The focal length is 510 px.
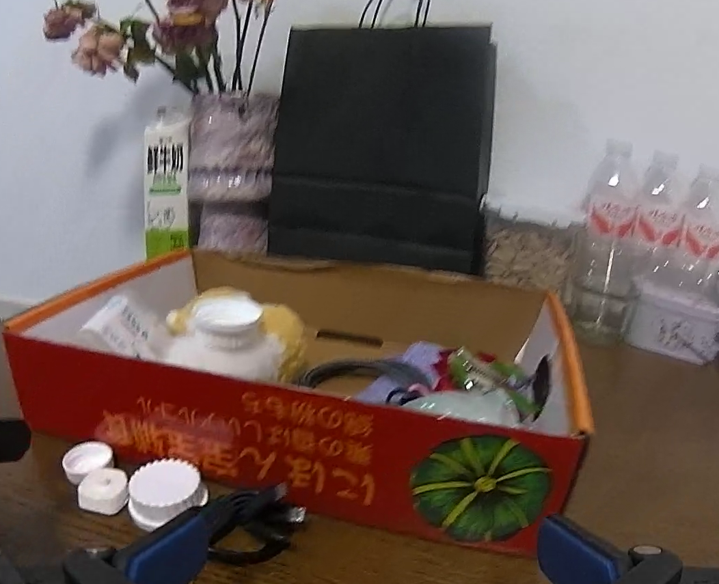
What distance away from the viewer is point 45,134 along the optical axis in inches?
35.19

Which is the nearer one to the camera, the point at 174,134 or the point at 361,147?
the point at 361,147

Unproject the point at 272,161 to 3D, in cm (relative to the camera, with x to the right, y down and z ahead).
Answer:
(-11.4, -17.7, 65.8)

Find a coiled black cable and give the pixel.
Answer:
(254, 522)

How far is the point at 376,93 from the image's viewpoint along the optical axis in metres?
0.56

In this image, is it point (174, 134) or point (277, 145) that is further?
point (174, 134)

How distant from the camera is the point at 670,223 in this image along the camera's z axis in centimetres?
53.6

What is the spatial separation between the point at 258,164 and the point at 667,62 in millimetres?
551

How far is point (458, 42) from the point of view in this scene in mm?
512

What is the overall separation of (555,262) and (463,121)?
0.611 feet

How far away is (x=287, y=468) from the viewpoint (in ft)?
0.73

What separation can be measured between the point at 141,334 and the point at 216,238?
374mm

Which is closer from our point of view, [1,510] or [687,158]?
[1,510]

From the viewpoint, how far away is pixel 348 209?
1.984 ft

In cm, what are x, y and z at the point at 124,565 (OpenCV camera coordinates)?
(-4.8, 5.1, 8.2)

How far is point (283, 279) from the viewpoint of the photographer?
45.5cm

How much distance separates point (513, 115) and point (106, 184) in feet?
2.33

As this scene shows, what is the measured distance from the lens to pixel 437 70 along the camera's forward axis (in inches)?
20.93
